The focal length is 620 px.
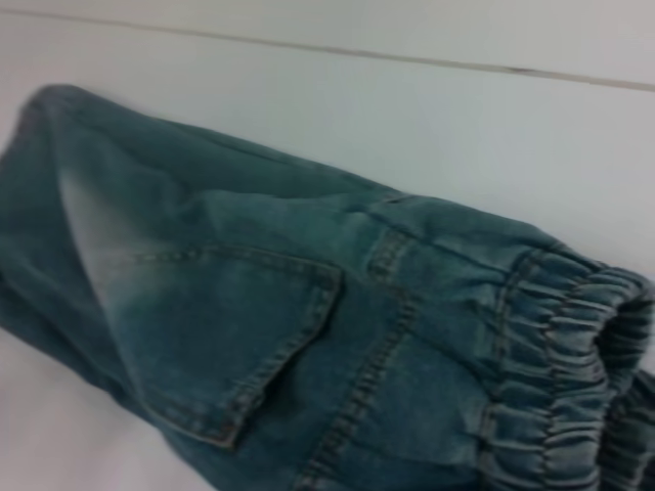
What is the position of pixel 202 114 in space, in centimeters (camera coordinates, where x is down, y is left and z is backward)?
(-10.0, 10.0, -46.9)

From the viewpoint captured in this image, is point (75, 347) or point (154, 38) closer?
point (75, 347)

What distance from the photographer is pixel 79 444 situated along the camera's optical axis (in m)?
0.360

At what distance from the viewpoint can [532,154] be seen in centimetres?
34.3

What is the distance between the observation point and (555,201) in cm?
32.4

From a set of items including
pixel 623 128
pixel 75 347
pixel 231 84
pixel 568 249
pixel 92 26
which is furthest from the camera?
pixel 92 26

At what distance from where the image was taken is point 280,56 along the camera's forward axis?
0.467 metres

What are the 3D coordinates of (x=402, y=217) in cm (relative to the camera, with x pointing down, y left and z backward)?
(-1.5, -3.6, -32.2)

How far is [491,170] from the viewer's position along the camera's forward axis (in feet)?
1.142

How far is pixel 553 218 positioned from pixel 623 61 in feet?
0.357

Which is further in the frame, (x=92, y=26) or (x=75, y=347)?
(x=92, y=26)

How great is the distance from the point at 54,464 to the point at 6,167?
27.5 cm

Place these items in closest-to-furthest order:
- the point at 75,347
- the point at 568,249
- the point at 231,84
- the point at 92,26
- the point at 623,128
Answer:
the point at 568,249 < the point at 623,128 < the point at 75,347 < the point at 231,84 < the point at 92,26

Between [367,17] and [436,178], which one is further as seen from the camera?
[367,17]

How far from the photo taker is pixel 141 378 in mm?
336

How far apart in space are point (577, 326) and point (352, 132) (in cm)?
19.9

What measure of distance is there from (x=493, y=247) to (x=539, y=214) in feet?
0.154

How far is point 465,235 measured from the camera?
304 millimetres

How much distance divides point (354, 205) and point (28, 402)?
23.9 centimetres

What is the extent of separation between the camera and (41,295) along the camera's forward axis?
1.354 feet

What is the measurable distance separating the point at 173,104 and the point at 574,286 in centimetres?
34.2

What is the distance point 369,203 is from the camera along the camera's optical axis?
34.6cm

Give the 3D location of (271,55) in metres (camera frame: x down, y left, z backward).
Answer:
(-0.145, 0.047, -0.472)
